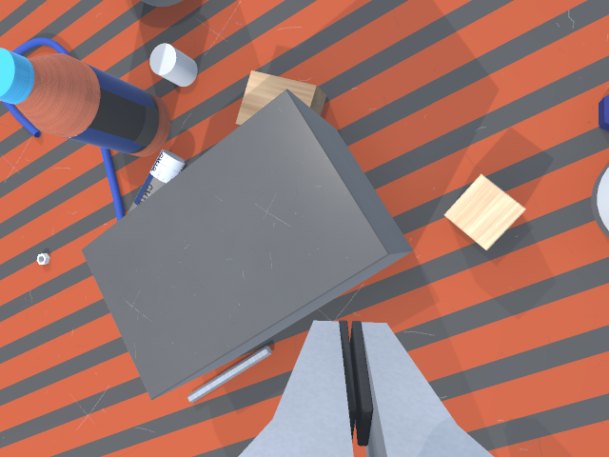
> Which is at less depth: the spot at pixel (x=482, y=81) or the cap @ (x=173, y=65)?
the spot at pixel (x=482, y=81)
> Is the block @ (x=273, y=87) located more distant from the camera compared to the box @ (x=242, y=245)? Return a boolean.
true
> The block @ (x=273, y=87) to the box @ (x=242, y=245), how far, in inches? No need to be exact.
5 in
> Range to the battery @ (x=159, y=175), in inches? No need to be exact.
15 in
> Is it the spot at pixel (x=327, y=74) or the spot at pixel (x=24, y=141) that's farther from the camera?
the spot at pixel (x=24, y=141)
